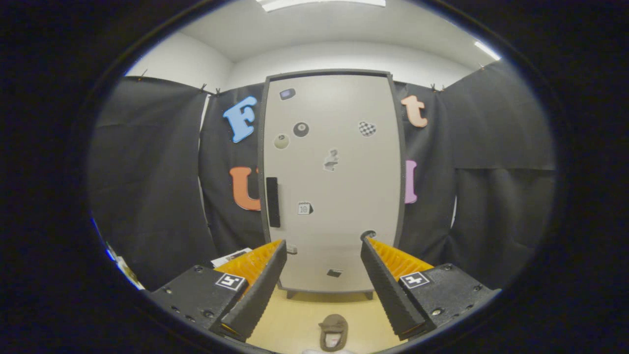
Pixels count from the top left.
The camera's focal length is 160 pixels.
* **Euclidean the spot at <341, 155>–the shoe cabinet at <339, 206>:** 15 cm
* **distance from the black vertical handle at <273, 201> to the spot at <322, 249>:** 21 cm
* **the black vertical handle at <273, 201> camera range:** 43 cm
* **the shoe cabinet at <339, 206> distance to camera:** 42 cm
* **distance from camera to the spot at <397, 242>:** 40 cm
